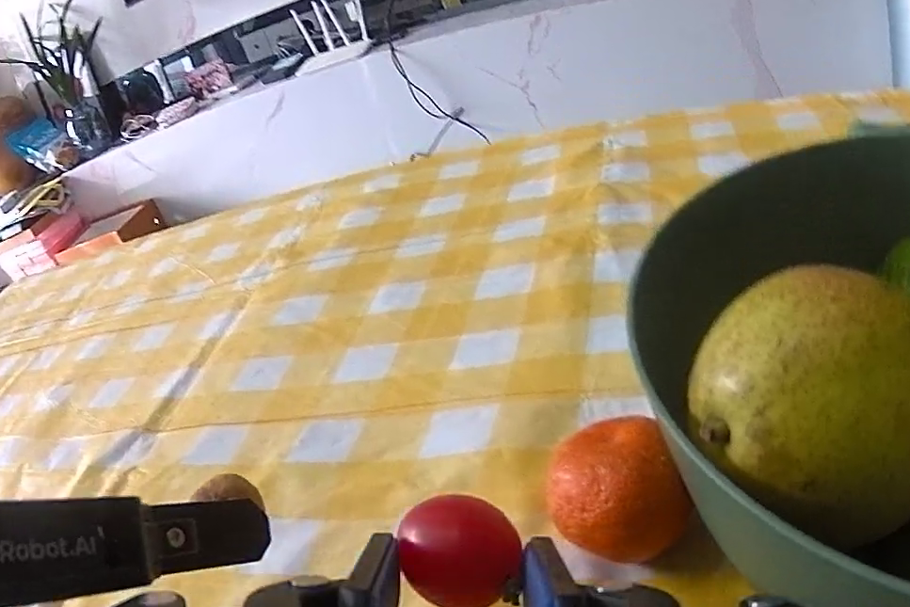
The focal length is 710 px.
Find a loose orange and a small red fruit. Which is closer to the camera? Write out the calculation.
Loose orange: pixel (614, 488), depth ≈ 18.8 cm
Small red fruit: pixel (461, 551), depth ≈ 12.9 cm
Compare the depths: 12.9 < 18.8
Answer: small red fruit
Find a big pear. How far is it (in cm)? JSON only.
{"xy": [821, 391], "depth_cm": 11.9}
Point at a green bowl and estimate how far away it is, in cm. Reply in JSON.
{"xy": [756, 194], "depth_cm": 21.6}
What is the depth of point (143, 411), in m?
0.37
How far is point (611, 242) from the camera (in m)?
0.36
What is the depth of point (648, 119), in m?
0.48
